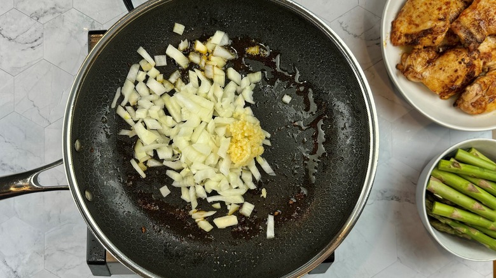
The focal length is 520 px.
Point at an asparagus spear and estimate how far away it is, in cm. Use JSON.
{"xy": [446, 228], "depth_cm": 52.2}
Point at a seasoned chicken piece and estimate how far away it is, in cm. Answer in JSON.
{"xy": [442, 68], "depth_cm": 50.4}
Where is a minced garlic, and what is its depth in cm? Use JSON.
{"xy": [245, 141], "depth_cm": 48.1}
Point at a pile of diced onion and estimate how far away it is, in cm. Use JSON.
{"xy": [193, 126], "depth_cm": 49.4}
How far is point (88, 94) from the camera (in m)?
0.497
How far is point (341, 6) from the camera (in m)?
0.550
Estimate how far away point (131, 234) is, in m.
0.509
